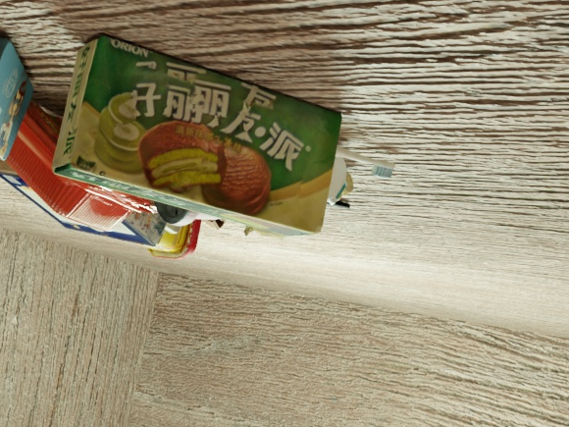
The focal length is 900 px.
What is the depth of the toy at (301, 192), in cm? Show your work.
Edge pixels: (245, 235), (350, 185)
Physical span ≈ 13.8 cm
Span in the image = sqrt((350 - 245)^2 + (235 - 185)^2) = 116 px
Depth = focal length * physical span / span in the image = 900 * 13.8 / 116 = 107.1 cm
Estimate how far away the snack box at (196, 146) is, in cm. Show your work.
Edge pixels: (67, 101), (331, 174)
Physical span ≈ 23.8 cm
Span in the image = sqrt((331 - 67)^2 + (174 - 101)^2) = 274 px
Depth = focal length * physical span / span in the image = 900 * 23.8 / 274 = 78.2 cm
